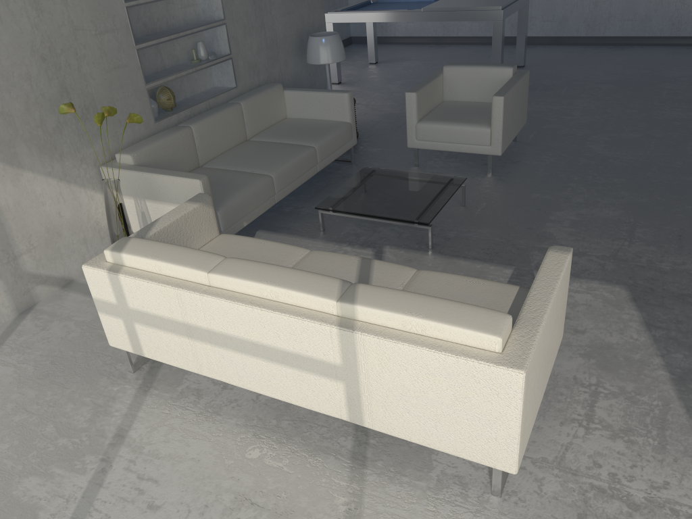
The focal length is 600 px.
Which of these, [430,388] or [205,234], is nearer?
[430,388]

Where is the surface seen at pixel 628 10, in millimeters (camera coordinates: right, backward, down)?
(3597, -7641, -3175)

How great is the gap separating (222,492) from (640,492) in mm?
1466

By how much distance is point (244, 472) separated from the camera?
2.26 m

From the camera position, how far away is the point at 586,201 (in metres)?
4.00

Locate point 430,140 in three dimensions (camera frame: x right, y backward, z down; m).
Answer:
(0.65, -4.60, -0.91)

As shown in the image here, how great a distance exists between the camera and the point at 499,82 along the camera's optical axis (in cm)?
474

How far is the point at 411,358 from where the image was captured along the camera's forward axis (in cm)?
192

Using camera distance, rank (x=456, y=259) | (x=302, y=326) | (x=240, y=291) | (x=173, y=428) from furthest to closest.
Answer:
(x=456, y=259) → (x=173, y=428) → (x=240, y=291) → (x=302, y=326)

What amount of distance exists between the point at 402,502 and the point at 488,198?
2.56 metres

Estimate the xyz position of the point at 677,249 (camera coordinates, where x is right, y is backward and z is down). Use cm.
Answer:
(187, -337, -6)

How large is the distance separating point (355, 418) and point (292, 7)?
4.15 meters

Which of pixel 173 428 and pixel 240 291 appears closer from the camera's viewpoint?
pixel 240 291

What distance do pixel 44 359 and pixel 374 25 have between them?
6.40 meters

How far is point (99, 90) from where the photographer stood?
362 cm

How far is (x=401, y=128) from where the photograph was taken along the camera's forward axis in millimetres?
5685

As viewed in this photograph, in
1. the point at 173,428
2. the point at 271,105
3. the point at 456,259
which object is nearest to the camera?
the point at 173,428

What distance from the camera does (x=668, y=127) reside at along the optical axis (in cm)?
507

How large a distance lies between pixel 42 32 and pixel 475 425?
3.01 metres

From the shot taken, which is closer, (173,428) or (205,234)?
(173,428)

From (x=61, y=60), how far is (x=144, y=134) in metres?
0.73

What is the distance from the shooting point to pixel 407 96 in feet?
14.9

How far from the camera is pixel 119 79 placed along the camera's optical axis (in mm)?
3735
